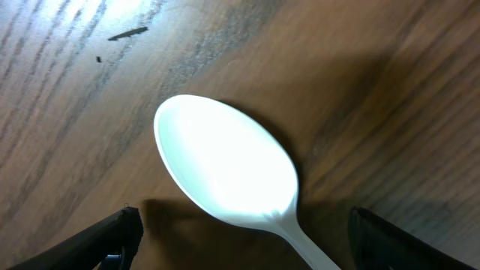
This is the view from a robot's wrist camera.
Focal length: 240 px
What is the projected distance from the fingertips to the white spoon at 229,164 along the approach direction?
~0.010m
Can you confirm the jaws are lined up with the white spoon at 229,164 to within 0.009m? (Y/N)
N
